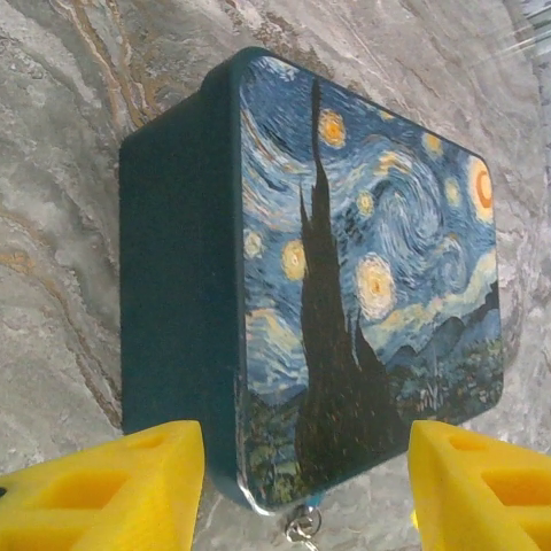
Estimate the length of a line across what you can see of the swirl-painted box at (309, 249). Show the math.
Real span ~ 12.8 cm
Opposite edges: (307, 71), (314, 494)
Apparent span = sqrt((314 - 307)**2 + (494 - 71)**2) = 423 px
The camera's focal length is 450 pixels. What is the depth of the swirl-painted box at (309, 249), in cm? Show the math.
Distance from the camera = focal length * real span / apparent span = 450 * 12.8 / 423 = 13.6 cm
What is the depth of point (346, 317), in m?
0.147
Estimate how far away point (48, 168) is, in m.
0.156
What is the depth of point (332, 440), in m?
0.139
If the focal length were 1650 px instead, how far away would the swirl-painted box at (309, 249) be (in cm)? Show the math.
Distance from the camera = focal length * real span / apparent span = 1650 * 12.8 / 423 = 49.9 cm
